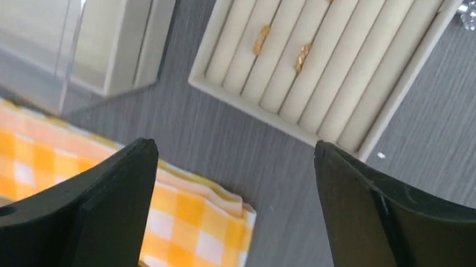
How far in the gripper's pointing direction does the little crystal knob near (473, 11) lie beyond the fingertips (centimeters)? About 8.3 cm
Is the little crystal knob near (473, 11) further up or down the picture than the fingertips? Up
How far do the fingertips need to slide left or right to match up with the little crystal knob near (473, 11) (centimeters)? Right by 13.6 cm
